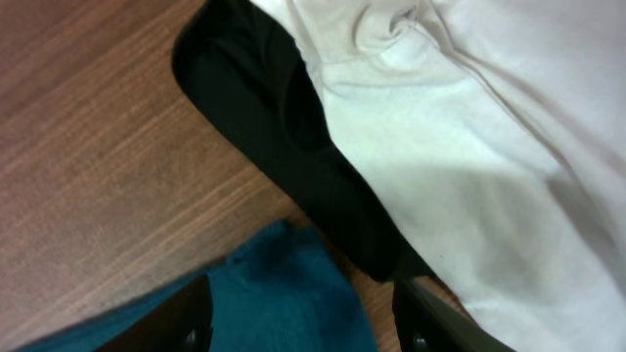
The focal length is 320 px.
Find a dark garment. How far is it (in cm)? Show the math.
Location: (240, 71)
Edges: (194, 18), (429, 274)
Size in pixels = √((429 - 194)² + (274 - 18)²) = 348 px
True size ≈ 13.1 cm
Distance = focal length · true size / size in pixels = 320 · 13.1 / 348 = 12.0 cm
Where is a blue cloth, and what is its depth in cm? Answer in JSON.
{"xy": [288, 308], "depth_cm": 12.1}
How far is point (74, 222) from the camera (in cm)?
14.4
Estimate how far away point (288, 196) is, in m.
0.131
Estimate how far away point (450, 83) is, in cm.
9.8
